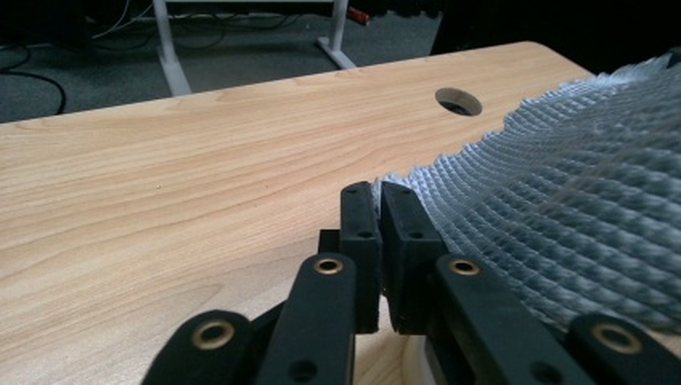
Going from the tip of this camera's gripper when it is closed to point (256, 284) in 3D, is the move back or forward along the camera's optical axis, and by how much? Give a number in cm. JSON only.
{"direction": "forward", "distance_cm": 7.4}

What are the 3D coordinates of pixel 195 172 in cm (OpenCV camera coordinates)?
(-9.5, -1.3, 23.0)

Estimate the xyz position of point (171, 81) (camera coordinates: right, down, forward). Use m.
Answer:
(-0.612, -0.405, 1.260)

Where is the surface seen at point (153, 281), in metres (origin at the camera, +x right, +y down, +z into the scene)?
(-0.095, 0.046, 0.178)

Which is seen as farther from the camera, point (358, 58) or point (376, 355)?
point (358, 58)

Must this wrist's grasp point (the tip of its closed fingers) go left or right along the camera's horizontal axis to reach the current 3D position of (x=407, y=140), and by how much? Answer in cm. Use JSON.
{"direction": "right", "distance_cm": 4.7}

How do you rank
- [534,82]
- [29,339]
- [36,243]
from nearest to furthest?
[29,339], [36,243], [534,82]

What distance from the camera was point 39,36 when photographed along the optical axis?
3.762 feet

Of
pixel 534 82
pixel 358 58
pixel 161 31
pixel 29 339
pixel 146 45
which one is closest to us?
pixel 29 339

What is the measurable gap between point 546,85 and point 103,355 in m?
0.480

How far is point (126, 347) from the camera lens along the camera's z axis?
156 millimetres

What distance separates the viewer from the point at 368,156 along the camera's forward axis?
0.888 feet

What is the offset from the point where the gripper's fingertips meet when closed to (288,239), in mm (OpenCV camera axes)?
(-41, 22, 96)

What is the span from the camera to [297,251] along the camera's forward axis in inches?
8.04

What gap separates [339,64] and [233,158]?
144.1 cm

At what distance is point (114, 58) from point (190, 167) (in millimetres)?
1456

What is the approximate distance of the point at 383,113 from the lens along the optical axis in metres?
0.315

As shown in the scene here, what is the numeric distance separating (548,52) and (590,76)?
0.067 meters

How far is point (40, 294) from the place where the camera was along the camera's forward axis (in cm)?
16.4

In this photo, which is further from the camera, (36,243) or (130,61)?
(130,61)

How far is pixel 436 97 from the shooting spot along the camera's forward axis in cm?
36.0

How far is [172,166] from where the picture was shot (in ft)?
0.758

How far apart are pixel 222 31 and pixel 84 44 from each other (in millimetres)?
667

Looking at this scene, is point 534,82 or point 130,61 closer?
point 534,82

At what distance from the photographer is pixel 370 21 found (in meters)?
2.028

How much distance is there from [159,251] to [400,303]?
6.19 inches

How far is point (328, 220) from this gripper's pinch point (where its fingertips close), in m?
0.112
